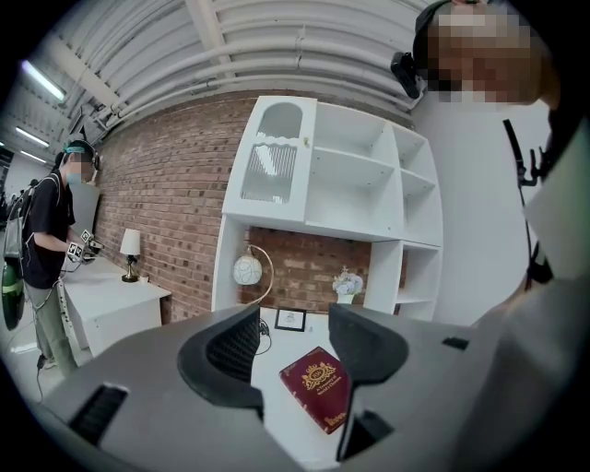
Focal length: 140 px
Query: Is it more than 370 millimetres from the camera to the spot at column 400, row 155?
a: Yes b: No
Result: a
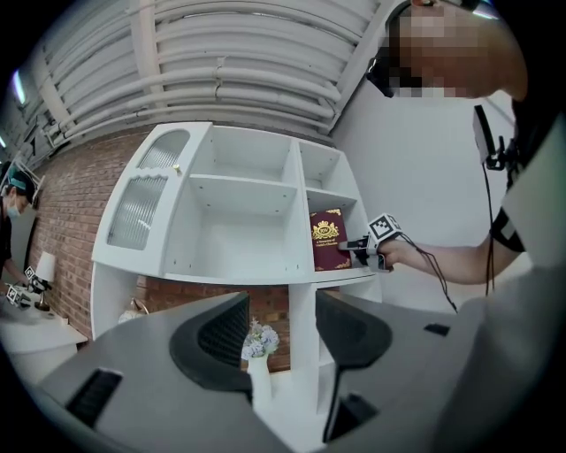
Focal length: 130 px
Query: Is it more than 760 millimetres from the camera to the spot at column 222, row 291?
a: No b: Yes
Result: a
